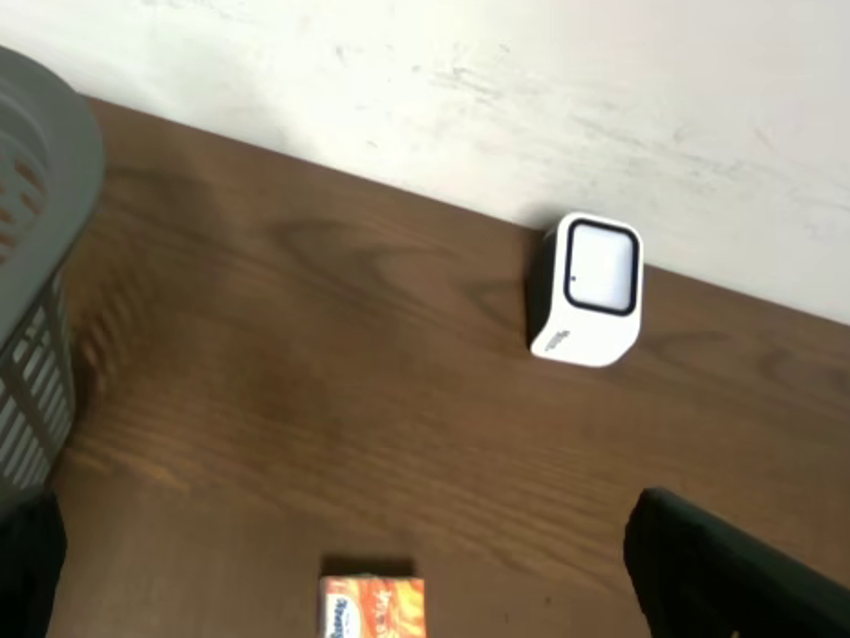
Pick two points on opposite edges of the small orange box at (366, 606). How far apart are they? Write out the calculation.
Real span ≈ 7.2 cm
Opposite edges: (320, 606), (423, 606)
Span in pixels = 423 - 320 = 103 px
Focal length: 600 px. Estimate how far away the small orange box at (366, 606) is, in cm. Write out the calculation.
Depth = focal length · real span / span in pixels = 600 · 7.2 / 103 = 41.9 cm
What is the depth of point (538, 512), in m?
0.493
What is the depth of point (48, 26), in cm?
55.3
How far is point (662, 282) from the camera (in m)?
0.652
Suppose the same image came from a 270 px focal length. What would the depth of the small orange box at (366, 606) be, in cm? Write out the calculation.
Depth = focal length · real span / span in pixels = 270 · 7.2 / 103 = 18.9 cm
